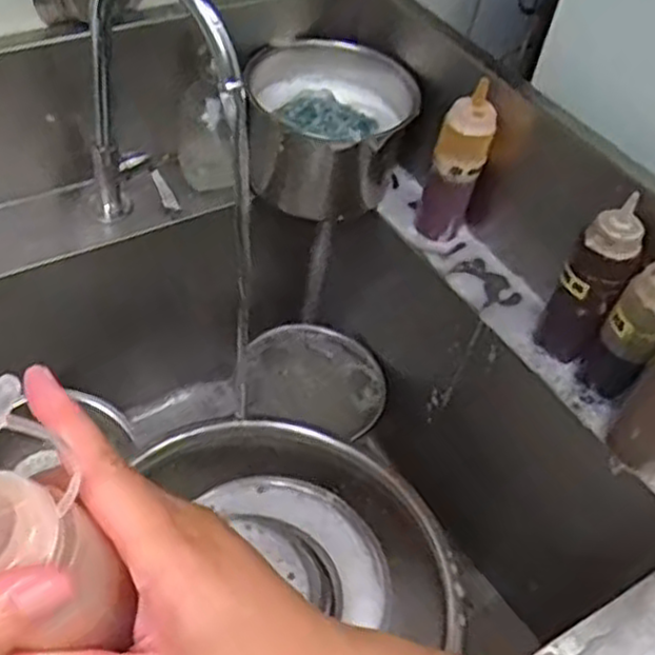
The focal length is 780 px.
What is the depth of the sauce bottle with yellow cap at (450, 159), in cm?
76.1
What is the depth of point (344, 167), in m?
0.768
